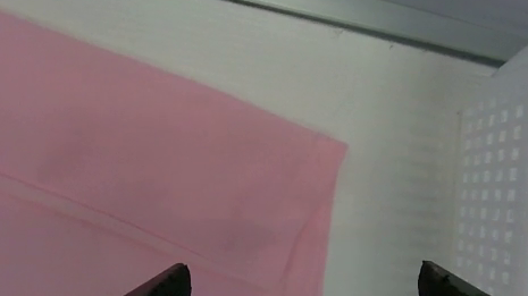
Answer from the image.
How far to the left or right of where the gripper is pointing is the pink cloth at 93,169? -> Left by 4.2 inches
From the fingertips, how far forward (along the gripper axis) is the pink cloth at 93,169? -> 2.9 inches
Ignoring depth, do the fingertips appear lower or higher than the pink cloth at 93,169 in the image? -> Lower
